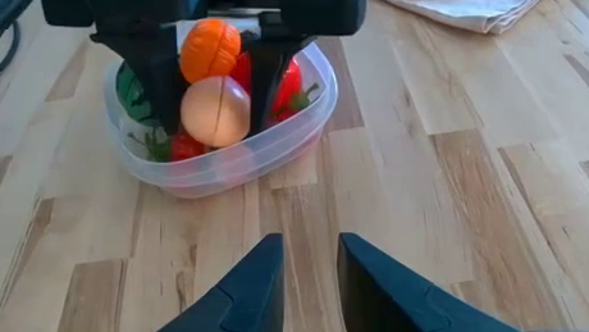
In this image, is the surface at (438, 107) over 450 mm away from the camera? Nope
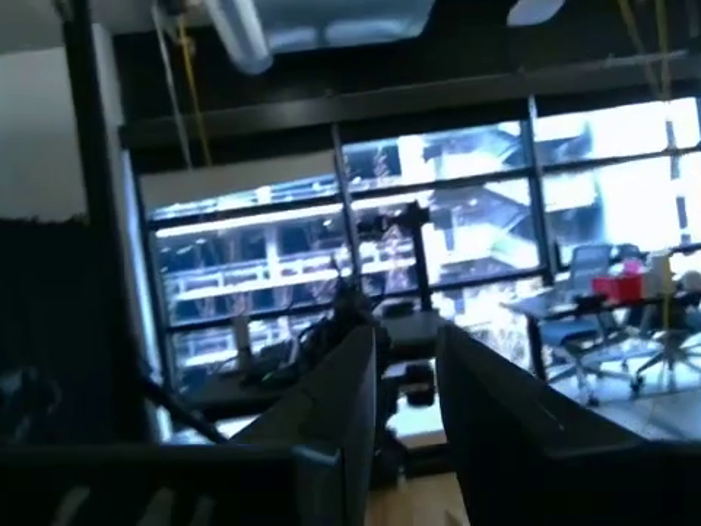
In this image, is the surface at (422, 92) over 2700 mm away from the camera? Yep
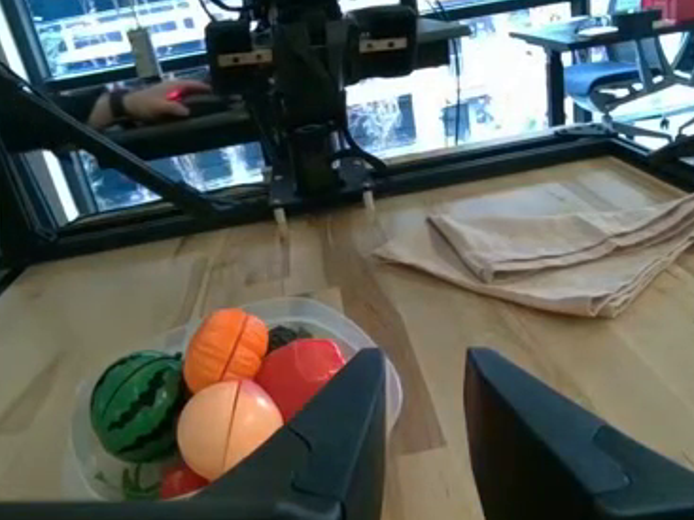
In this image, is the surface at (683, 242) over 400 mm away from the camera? Yep
